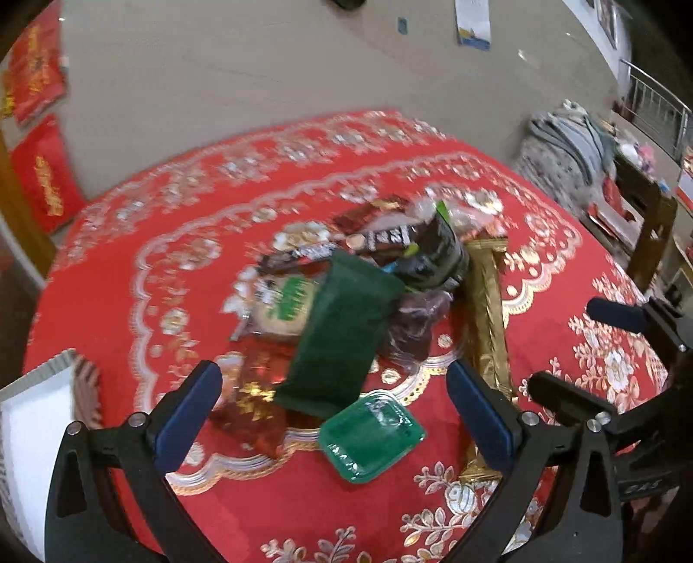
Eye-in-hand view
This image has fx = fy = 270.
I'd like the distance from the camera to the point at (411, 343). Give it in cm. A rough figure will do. 16
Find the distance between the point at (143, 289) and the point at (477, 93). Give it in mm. 1086
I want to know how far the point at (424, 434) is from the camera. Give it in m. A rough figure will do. 0.13
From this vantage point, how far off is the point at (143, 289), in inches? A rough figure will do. 9
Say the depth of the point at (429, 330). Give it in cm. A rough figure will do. 16
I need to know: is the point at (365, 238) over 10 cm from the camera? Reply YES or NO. YES
